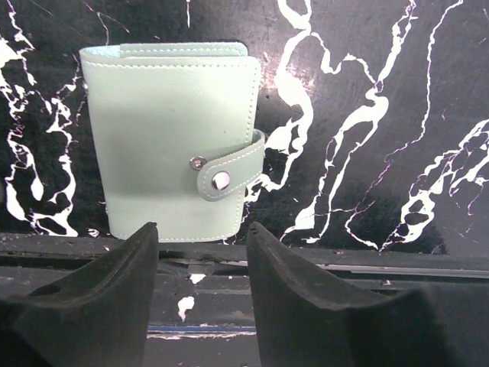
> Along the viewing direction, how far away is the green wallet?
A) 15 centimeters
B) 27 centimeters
A) 15 centimeters
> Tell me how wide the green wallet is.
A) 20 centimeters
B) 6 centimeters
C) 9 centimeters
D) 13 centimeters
C) 9 centimeters
